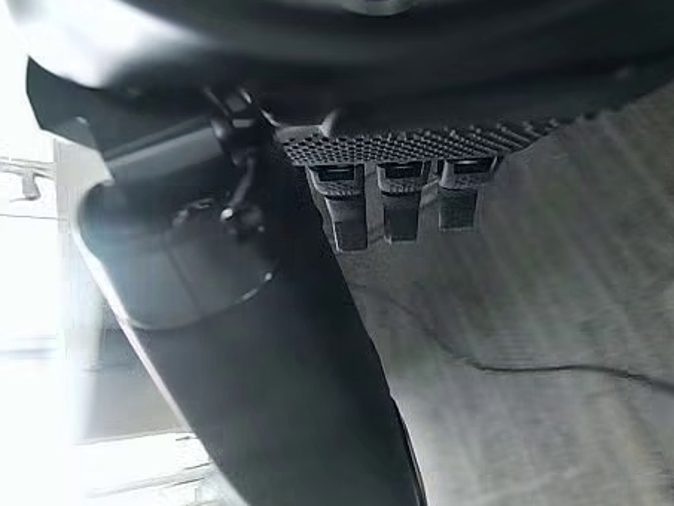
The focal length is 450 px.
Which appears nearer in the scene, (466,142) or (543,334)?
(466,142)

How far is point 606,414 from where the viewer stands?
647 mm

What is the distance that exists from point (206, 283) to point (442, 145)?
53mm

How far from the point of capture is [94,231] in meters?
0.061

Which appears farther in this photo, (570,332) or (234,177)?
(570,332)

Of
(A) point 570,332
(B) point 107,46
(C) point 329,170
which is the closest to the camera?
(B) point 107,46

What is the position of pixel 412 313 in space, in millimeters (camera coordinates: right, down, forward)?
(184, 148, 1068)

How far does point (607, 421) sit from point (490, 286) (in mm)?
297

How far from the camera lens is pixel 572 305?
70.3 cm

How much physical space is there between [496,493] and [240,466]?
0.915 meters

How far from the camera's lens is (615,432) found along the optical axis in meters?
0.635

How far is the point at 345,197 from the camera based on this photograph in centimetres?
16.5

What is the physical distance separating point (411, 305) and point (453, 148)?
1009 mm

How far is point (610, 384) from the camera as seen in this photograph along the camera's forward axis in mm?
645

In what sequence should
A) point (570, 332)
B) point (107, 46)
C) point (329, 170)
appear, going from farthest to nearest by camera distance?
point (570, 332)
point (329, 170)
point (107, 46)

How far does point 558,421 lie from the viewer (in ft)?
2.342

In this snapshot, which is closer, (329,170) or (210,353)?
(210,353)

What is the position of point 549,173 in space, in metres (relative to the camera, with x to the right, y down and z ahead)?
(0.354, -0.131, 0.748)

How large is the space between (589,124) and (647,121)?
0.273ft

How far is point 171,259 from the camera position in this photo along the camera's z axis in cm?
6.3

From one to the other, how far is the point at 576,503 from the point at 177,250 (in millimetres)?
836

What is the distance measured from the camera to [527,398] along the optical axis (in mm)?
768

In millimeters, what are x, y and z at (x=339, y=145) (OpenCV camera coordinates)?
(1, -21, 87)
